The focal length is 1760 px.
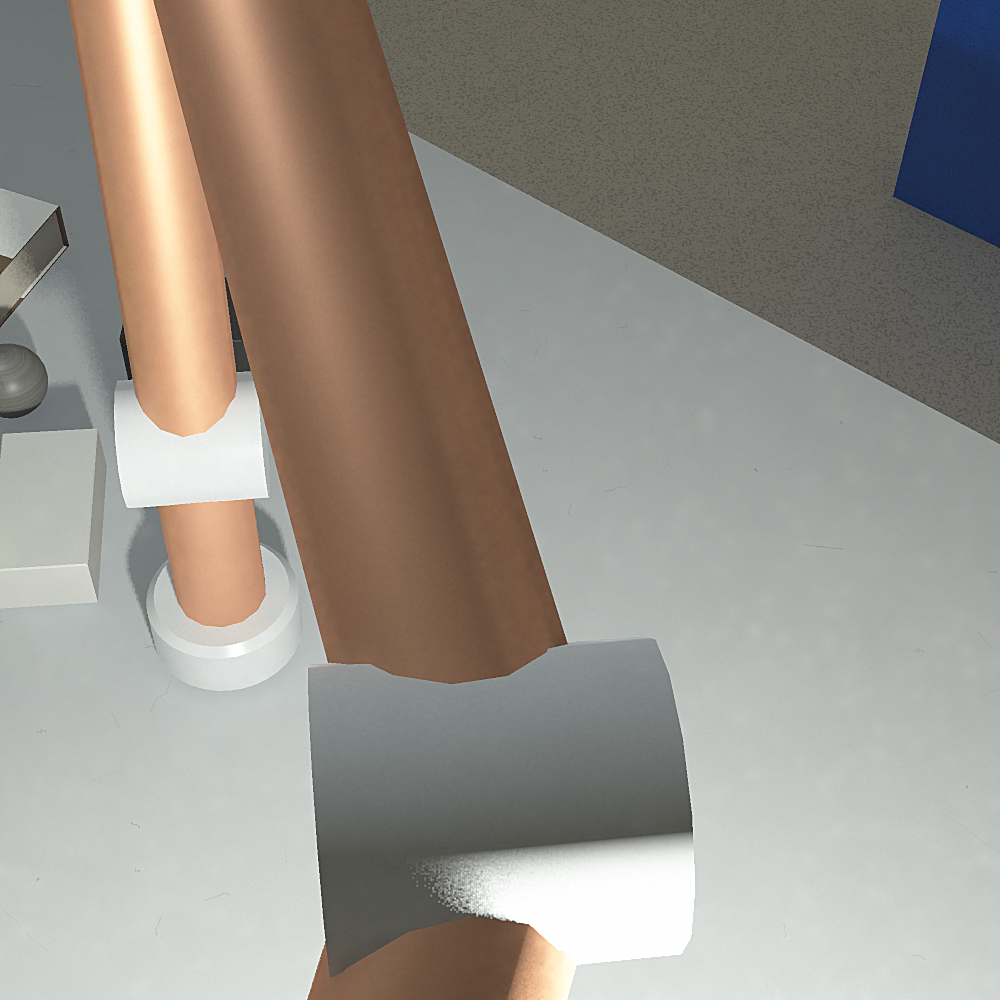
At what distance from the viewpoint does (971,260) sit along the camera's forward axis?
7.670ft

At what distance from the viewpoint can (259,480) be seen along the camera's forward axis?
731 mm

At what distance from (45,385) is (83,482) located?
84 mm

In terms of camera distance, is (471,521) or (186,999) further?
(186,999)

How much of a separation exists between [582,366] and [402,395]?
67.4 centimetres

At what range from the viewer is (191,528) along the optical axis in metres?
0.761

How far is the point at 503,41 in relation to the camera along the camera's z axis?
262.7 cm

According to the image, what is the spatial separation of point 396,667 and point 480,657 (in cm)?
1.4

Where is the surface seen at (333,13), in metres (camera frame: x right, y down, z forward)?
(-0.032, -0.093, 0.337)

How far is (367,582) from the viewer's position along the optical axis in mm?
297

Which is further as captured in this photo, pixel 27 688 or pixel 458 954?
pixel 27 688

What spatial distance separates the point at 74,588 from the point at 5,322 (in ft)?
0.683

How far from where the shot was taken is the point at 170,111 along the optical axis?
2.069 ft

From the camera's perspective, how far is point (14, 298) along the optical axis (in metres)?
0.996

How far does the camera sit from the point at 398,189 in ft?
1.069

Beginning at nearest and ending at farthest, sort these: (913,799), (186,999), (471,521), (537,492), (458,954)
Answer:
(458,954)
(471,521)
(186,999)
(913,799)
(537,492)

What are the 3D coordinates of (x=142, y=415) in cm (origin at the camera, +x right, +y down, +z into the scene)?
(-14.7, -3.5, 72.0)
